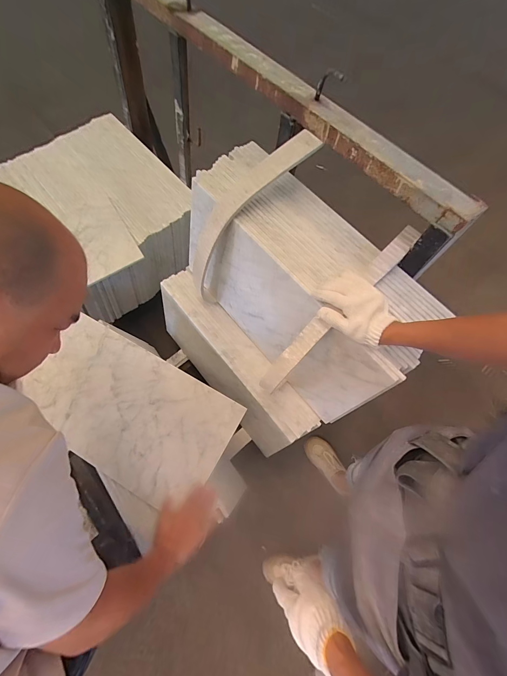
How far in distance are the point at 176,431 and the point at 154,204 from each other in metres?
0.793

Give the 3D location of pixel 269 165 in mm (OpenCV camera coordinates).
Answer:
(33, -356, 626)

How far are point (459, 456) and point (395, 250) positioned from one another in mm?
391

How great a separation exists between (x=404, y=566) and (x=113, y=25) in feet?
5.016

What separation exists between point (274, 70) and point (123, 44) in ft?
2.296

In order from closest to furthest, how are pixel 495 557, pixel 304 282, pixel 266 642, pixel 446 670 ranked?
1. pixel 495 557
2. pixel 446 670
3. pixel 304 282
4. pixel 266 642

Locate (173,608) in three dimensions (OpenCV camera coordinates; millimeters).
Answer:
(-272, 924, 1039)

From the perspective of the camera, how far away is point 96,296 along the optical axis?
1.058 meters

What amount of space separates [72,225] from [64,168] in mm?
294

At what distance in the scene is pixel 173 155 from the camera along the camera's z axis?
51.99 inches

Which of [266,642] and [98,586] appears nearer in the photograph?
[98,586]

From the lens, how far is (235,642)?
3.385 ft

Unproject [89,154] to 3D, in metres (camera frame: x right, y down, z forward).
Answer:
(-0.638, -0.713, 1.182)

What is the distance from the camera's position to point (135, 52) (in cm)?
103.6

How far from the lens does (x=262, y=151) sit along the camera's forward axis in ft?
2.357

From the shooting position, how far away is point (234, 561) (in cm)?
108.7

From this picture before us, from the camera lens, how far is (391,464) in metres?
0.471

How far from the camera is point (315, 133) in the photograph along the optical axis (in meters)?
0.604

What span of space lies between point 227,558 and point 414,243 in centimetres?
116.3

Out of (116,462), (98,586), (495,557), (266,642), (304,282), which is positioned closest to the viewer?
(495,557)

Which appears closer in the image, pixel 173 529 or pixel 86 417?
pixel 173 529

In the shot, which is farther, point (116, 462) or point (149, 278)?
point (149, 278)

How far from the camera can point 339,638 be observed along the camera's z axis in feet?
1.247
